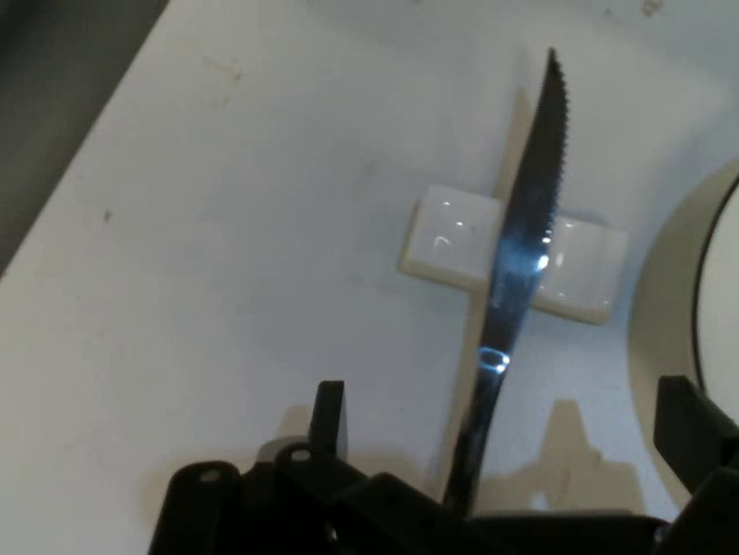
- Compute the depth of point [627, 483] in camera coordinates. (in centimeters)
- It's 23.7 cm away.
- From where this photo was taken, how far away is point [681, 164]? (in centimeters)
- It's 26.5 cm away.
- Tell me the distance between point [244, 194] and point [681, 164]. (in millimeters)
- My estimate is 168 mm.
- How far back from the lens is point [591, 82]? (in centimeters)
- 27.7 cm or so.
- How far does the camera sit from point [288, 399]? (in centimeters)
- 25.6 cm from the camera.
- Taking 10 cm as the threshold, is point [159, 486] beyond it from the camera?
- yes
